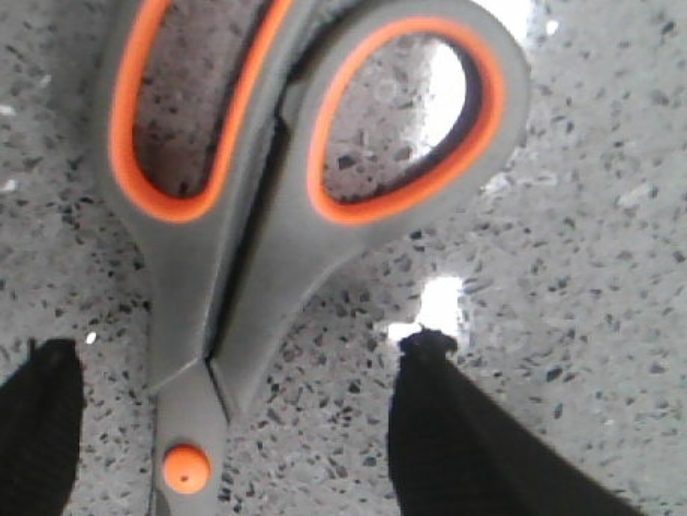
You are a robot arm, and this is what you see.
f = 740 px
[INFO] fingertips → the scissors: 4 centimeters
